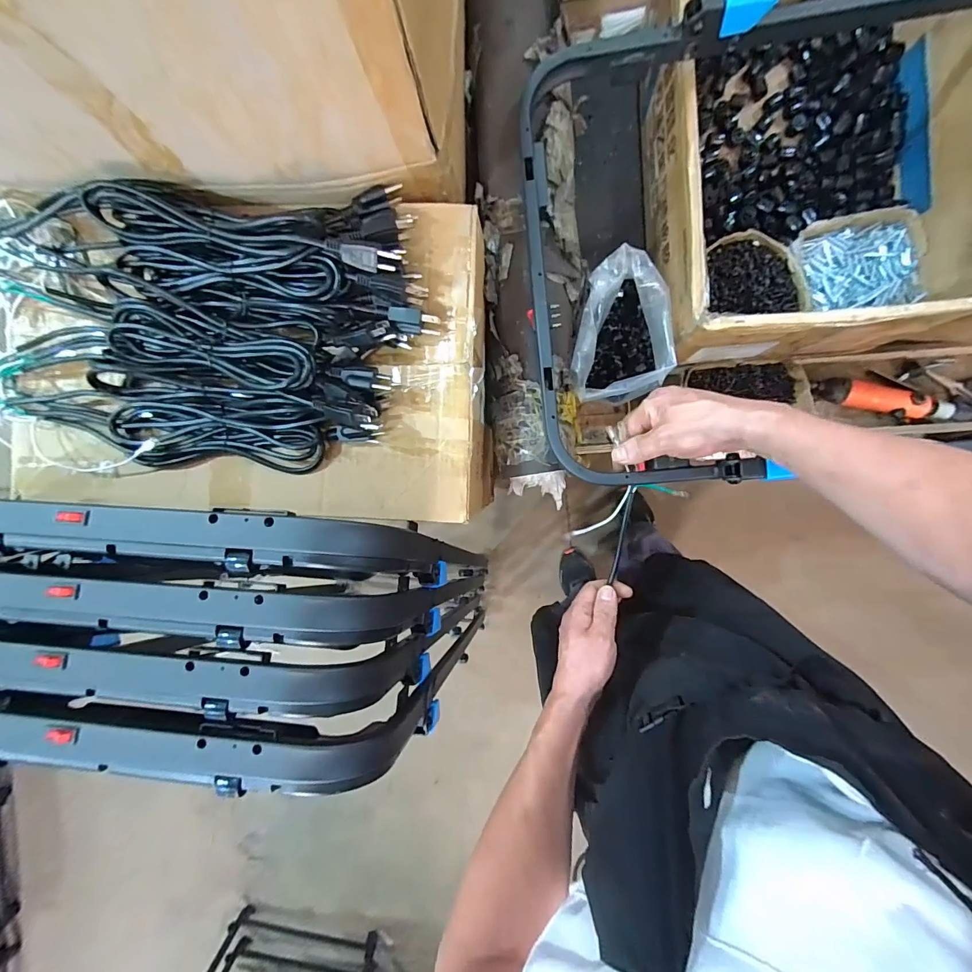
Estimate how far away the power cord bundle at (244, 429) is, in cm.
45.1
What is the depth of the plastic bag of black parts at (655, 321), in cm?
60.0
